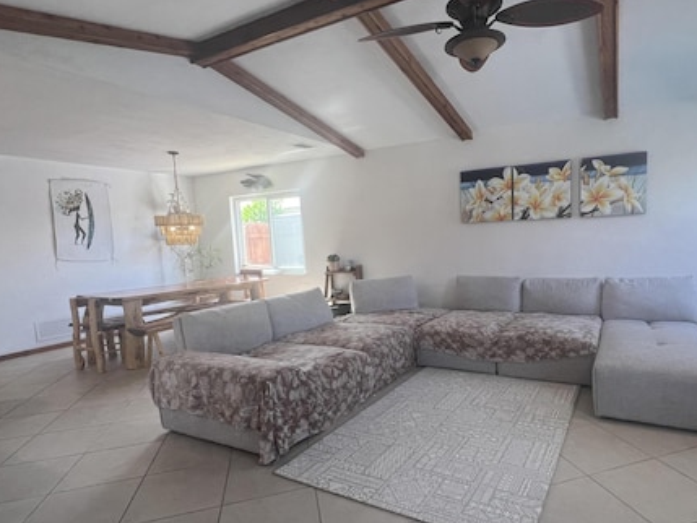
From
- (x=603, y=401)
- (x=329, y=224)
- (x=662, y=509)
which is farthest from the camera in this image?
(x=329, y=224)

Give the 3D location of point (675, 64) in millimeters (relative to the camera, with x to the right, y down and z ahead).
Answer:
(2629, -1583, 2956)

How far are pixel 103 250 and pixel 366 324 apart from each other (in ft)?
14.5

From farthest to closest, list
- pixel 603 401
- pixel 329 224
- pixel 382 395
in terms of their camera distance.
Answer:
pixel 329 224 → pixel 382 395 → pixel 603 401

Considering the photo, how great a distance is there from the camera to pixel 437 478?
6.62 ft

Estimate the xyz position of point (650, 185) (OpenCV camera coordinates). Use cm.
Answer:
(295, -73, 357)

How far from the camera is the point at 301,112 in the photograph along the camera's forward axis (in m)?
4.46

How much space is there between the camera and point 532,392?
9.69ft

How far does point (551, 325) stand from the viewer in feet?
10.7

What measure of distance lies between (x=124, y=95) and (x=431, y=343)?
3.39 meters

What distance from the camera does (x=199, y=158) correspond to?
19.8ft

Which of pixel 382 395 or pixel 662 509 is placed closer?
pixel 662 509

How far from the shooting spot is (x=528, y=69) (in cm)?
333

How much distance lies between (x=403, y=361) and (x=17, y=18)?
3.44 metres

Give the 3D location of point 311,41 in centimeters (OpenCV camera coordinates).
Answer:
(-25, -169, 330)

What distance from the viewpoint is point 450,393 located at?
307cm

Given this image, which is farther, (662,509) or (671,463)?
(671,463)

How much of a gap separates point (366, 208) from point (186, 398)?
343cm

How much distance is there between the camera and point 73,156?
18.7 feet

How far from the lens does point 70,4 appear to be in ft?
9.18

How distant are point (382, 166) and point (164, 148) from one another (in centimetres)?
268

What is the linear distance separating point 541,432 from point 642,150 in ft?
9.82

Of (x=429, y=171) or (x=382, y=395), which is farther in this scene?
(x=429, y=171)
